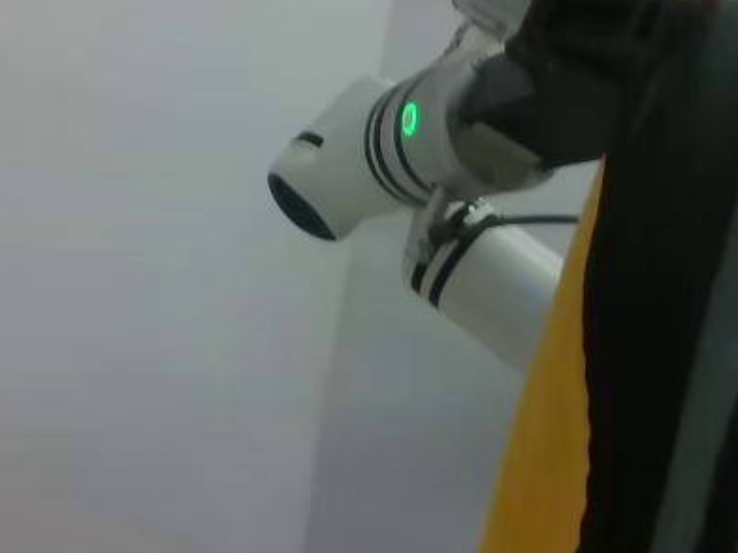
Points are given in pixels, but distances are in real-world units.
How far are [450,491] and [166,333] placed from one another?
0.62 meters

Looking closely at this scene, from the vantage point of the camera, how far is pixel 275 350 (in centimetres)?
83.3

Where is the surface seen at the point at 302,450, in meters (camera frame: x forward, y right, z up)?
(0.829, -0.048, -0.126)

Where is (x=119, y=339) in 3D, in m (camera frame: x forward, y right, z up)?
(0.798, -0.175, -0.045)

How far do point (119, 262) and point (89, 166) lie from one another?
0.238 ft

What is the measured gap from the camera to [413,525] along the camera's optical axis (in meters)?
1.33

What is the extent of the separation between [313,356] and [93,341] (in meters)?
0.16

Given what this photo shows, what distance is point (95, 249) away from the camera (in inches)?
31.55

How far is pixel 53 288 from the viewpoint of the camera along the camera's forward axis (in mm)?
788

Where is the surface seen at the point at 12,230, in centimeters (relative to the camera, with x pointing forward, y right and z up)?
(78.4, -24.8, 3.2)

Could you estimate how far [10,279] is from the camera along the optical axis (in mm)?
779

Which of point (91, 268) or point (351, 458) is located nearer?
point (91, 268)

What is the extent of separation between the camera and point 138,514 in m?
0.78

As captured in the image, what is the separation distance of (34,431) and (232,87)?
288 mm

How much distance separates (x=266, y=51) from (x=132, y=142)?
0.415 feet

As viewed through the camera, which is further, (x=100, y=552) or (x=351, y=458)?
(x=351, y=458)

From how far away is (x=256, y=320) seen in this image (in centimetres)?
83.2

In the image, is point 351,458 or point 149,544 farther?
point 351,458

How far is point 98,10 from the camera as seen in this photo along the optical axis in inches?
32.47

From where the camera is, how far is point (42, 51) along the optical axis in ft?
2.65

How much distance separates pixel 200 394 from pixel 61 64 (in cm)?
25.7
